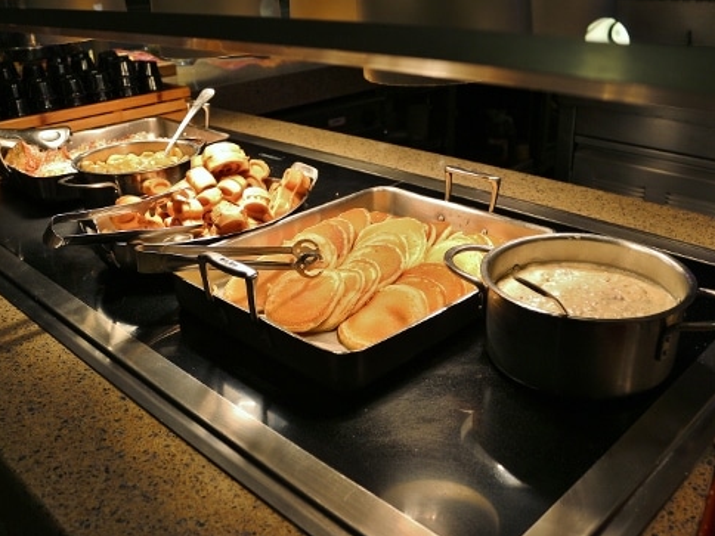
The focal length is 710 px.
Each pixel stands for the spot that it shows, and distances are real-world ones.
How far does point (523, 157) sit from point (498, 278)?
104 inches

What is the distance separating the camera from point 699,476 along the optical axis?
672 millimetres

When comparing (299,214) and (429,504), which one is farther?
(299,214)

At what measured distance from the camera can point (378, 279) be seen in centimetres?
98

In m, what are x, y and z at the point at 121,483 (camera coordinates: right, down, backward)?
(-0.24, 0.22, -0.70)

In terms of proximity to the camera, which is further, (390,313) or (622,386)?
(390,313)

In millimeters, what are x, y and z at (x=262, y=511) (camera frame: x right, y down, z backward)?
(-89, 227, -657)

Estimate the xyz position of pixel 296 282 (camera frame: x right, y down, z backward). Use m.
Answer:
(-0.08, 0.02, -0.96)

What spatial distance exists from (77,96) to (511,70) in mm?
1716

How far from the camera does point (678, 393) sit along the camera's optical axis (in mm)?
771

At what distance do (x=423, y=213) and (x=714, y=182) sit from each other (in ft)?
4.79

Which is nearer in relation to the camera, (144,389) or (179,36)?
(179,36)

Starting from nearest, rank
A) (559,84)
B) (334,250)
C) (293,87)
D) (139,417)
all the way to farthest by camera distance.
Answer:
(559,84) → (139,417) → (334,250) → (293,87)

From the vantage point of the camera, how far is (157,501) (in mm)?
678

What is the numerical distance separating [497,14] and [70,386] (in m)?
0.68

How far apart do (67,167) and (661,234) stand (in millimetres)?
1211

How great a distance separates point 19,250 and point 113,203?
0.20 metres

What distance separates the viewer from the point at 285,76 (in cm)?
260

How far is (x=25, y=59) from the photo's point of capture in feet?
6.94

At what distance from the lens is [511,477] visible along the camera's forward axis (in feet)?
2.24

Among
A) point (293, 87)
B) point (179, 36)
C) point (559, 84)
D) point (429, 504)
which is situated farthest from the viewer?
point (293, 87)

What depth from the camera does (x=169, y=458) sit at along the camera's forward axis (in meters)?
0.73

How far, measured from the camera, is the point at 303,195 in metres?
1.30
